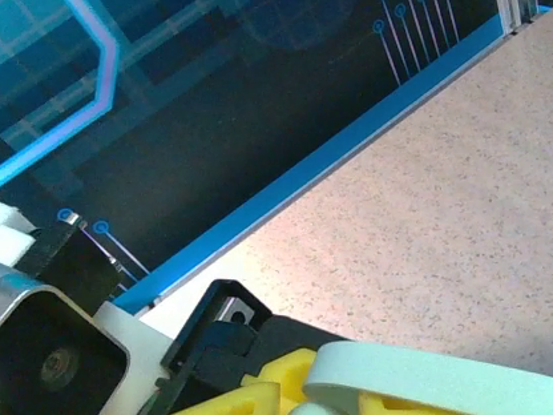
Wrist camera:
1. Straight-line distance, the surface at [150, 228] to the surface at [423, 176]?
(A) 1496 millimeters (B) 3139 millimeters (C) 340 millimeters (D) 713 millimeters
C
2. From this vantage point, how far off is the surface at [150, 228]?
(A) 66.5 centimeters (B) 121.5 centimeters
A
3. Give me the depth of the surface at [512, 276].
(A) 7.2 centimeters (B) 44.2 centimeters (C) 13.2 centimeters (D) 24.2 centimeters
B
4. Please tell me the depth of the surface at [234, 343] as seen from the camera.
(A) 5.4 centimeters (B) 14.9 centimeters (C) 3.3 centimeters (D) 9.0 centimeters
B
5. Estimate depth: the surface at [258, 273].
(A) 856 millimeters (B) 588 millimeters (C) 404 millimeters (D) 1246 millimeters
B
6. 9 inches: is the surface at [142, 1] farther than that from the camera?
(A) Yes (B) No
A
